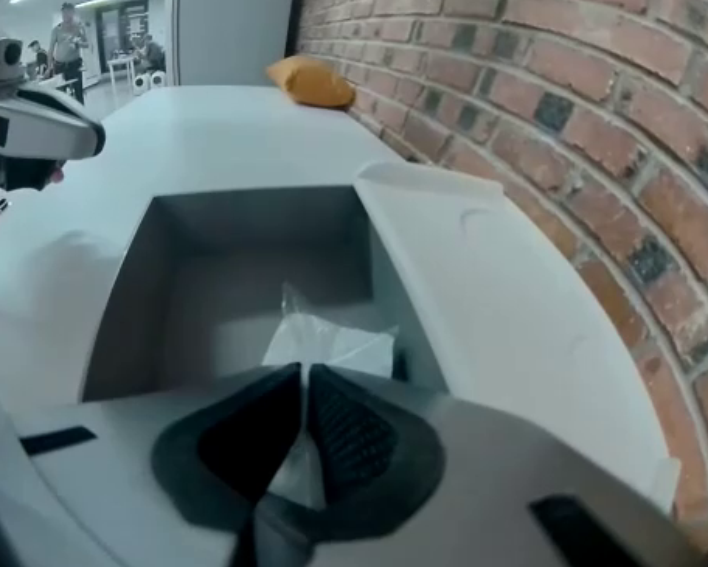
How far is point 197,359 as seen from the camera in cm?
10.7

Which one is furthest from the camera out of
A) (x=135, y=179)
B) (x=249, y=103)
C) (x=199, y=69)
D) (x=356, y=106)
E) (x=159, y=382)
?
(x=199, y=69)

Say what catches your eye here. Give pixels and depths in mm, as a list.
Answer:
- container (244, 222): 133 mm

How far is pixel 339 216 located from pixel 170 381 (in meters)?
0.142

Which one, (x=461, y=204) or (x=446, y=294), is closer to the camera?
(x=446, y=294)

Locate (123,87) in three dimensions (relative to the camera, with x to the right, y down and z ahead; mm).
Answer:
(-4887, -4200, 2422)

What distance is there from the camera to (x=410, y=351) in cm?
12.1

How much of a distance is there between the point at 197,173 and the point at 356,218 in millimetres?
211

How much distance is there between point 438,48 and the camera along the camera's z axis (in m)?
0.272

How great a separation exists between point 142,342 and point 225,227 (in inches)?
3.28

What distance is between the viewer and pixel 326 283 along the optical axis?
0.159 m

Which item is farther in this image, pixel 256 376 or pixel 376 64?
pixel 376 64

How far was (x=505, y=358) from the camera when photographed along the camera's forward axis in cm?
8.8

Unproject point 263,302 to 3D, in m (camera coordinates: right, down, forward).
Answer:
(-0.056, 0.013, 0.138)

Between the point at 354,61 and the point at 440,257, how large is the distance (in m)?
0.662

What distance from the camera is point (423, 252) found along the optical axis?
0.111m

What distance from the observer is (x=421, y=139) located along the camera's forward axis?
370 mm

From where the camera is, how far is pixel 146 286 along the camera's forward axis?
9.3 cm
